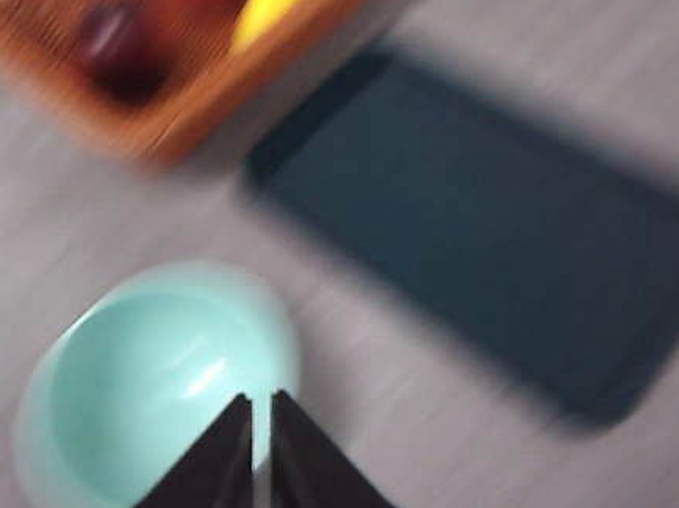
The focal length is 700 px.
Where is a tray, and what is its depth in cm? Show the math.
Pixel: (498, 225)
Endpoints: (324, 83), (678, 344)
Span in pixels = √((678 − 324)² + (344 − 83)²) = 440 px
Real span ≈ 27.2 cm
Depth = focal length × real span ÷ span in pixels = 700 × 27.2 ÷ 440 = 43.3 cm
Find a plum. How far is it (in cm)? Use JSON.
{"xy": [116, 36], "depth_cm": 46.2}
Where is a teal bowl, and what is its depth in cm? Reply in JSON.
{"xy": [155, 394], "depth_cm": 37.8}
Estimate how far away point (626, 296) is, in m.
0.381
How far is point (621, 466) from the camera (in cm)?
33.5
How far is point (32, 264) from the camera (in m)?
0.446
